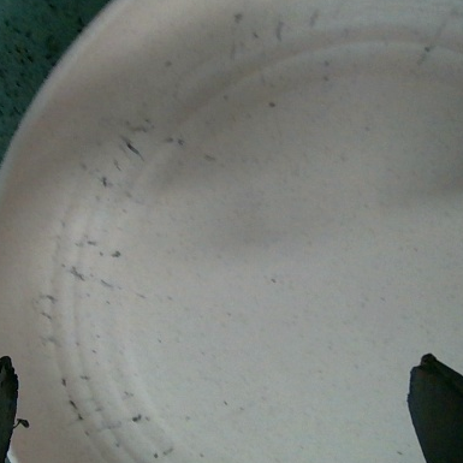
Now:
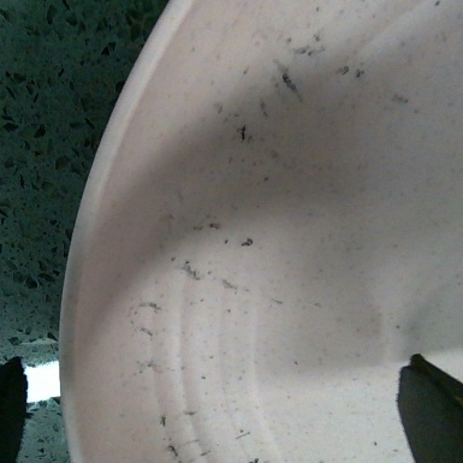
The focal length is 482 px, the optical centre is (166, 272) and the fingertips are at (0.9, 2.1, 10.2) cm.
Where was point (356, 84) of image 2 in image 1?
[180, 149]
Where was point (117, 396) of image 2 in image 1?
[24, 359]
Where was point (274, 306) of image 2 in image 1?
[139, 299]
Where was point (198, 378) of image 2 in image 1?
[90, 351]
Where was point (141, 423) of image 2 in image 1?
[46, 382]
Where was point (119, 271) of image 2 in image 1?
[21, 271]
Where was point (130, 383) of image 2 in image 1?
[35, 351]
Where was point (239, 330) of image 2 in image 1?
[117, 316]
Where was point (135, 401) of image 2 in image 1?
[40, 365]
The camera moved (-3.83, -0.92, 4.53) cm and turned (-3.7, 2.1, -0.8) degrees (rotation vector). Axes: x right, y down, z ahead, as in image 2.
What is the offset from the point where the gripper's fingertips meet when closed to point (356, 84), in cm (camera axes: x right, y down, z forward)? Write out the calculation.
Same point in image 1: (180, 149)
Lens distortion: small
With the camera's turn undone = (180, 149) rotated by (3.7, -2.1, 0.8) degrees = (164, 115)
Parallax in x = 164 - 356 = -192 px
Pixels from centre = 164 - 166 = -2 px
Depth = (focal length * move right - pixels from centre * move ahead) / parallax = (482 * (-3.83) - (-2) * 4.53) / (-192) = (-1846.06 - (-9.06)) / (-192) = -1837 / (-192) = 9.6 cm
Right of the camera = (x - centre x) * depth / focal length = (356 - 166) * 9.6 / 482 = 3.8 cm
Down from the camera = (y - centre y) * depth / focal length = (84 - 272) * 9.6 / 482 = -3.7 cm
From the fingertips = (right, down, depth) - fingertips = (3.8, -3.7, 9.6) - (0.9, 2.1, 10.2) = (2.9, -5.8, -0.6) cm
Is that point where the fingertips would close? no
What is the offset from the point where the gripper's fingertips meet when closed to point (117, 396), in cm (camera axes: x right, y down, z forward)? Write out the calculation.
Same point in image 1: (24, 359)
Lens distortion: small
With the camera's turn undone = (24, 359) rotated by (3.7, -2.1, 0.8) degrees = (5, 326)
Parallax in x = 5 - 117 = -112 px
Pixels from centre = 5 - 166 = -161 px
Depth = (focal length * move right - pixels from centre * move ahead) / parallax = (482 * (-3.83) - (-161) * 4.53) / (-112) = (-1846.06 - (-729.33)) / (-112) = -1116.73 / (-112) = 10.0 cm
Right of the camera = (x - centre x) * depth / focal length = (117 - 166) * 10.0 / 482 = -1.0 cm
Down from the camera = (y - centre y) * depth / focal length = (396 - 272) * 10.0 / 482 = 2.6 cm
From the fingertips = (right, down, depth) - fingertips = (-1.0, 2.6, 10.0) - (0.9, 2.1, 10.2) = (-1.9, 0.5, -0.2) cm
Is that point where the fingertips would close? yes
